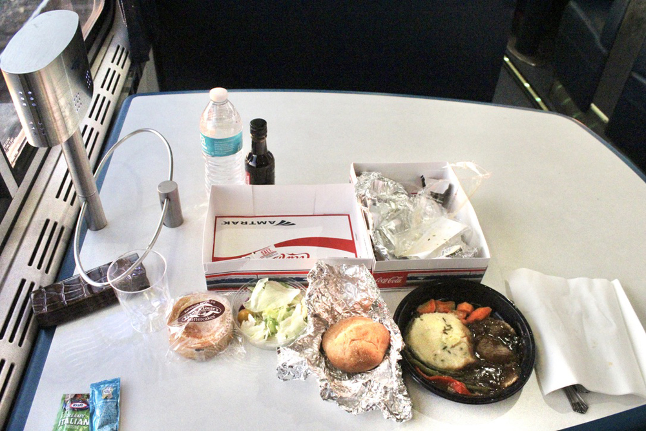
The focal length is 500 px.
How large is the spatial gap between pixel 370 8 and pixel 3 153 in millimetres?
1275

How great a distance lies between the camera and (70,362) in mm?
859

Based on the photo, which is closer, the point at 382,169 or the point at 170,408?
the point at 170,408

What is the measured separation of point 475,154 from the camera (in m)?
1.37

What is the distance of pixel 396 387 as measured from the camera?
2.58 feet

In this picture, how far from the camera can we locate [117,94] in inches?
65.3

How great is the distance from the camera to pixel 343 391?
80 cm

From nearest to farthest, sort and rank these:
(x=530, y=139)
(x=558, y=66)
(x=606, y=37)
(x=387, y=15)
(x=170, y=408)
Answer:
(x=170, y=408) → (x=530, y=139) → (x=387, y=15) → (x=606, y=37) → (x=558, y=66)

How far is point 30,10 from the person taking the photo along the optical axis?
1278 mm

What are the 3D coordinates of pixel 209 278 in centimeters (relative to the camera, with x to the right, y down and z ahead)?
(-21, 12, 93)

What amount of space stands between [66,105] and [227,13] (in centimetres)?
109

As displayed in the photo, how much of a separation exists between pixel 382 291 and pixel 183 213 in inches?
19.4

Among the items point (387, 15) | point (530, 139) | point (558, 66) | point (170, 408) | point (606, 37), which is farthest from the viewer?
point (558, 66)

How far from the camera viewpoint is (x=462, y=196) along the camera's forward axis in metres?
1.08

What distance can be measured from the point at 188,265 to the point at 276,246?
0.19 metres

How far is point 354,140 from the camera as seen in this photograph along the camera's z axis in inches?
54.9

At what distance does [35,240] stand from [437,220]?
830 mm

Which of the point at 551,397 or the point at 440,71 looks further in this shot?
the point at 440,71

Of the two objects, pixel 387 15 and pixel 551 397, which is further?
pixel 387 15

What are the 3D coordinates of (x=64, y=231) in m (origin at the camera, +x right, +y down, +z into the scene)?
(-0.57, 0.03, 1.10)

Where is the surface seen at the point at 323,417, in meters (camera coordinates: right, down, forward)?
(0.00, 0.33, 0.81)

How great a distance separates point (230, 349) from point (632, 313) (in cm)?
76

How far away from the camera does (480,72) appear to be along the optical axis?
1.92 meters
